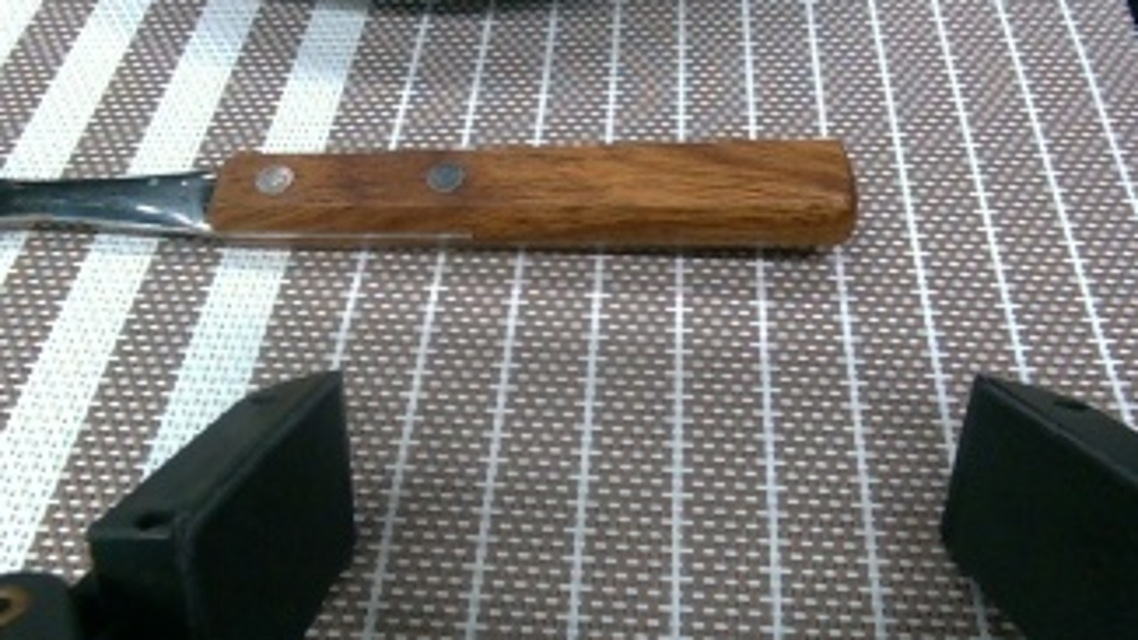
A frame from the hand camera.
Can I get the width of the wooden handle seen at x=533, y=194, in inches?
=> Something like 0.6 inches.
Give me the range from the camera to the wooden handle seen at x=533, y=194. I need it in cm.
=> 11.4 centimeters, roughly.
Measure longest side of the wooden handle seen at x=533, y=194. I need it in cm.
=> Approximately 9.7 centimeters.
